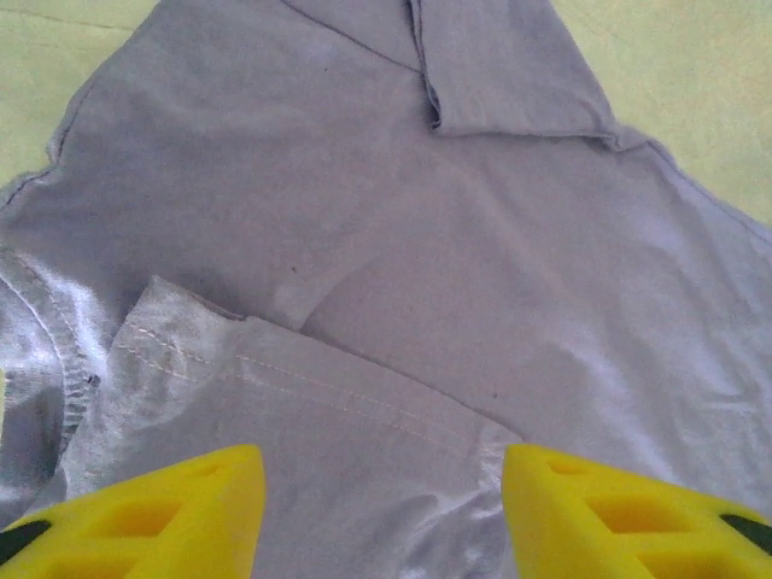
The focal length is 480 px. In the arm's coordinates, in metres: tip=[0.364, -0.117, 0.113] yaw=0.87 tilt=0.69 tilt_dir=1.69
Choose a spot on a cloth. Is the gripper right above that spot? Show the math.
Cloth: pixel (515, 256)
Going straight down, the gripper lands at: (256, 394)
Error right in the picture ≈ 0.125 m
Error up in the picture ≈ 0.056 m
Picture right, in the arm's axes = (cos(yaw), sin(yaw)) = (cos(0.87), sin(0.87)) = (0.645, 0.764)
Picture up, in the arm's axes = (-sin(yaw), cos(yaw)) = (-0.764, 0.645)
Move = error right * picture right + error up * picture up = 0.125 * (0.645, 0.764) + 0.056 * (-0.764, 0.645) = (0.038, 0.132) m
New position = tip + move = (0.364, -0.117) + (0.038, 0.132) = (0.402, 0.015) m
Distance to move = sqrt(0.038^2 + 0.132^2) = 0.137 m
Lined up (within 0.02 m)? 0.137 >= 0.02, so no
